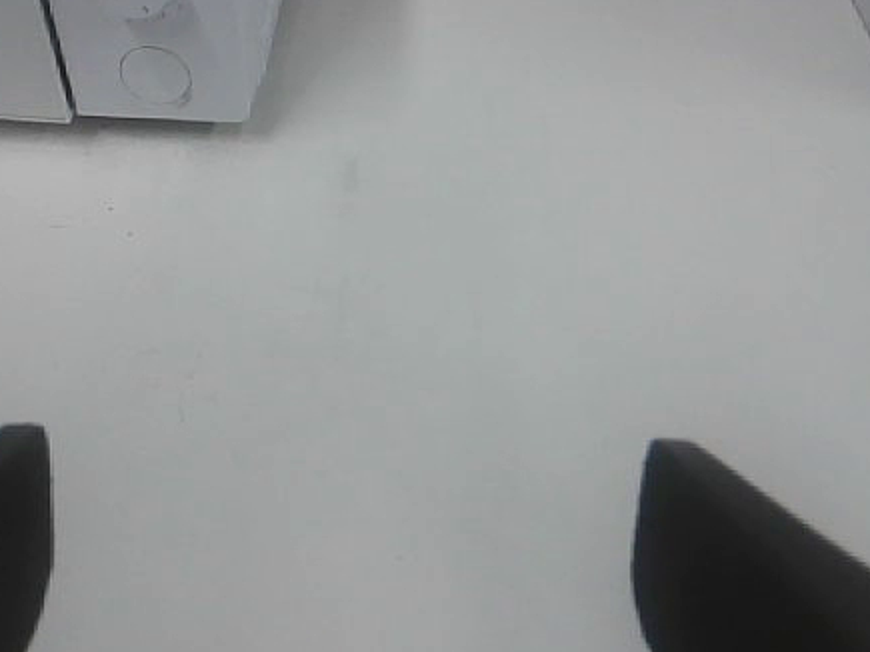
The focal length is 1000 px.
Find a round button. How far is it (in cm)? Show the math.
Position in the image: (157, 77)
Endpoints: (123, 76), (189, 76)
Size in the image = 189 - 123 = 66 px
True size ~ 3.3 cm
Depth = focal length * true size / size in the image = 1000 * 3.3 / 66 = 50.0 cm
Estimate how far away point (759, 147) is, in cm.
53.8
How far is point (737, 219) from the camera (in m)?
0.502
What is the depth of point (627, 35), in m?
0.607
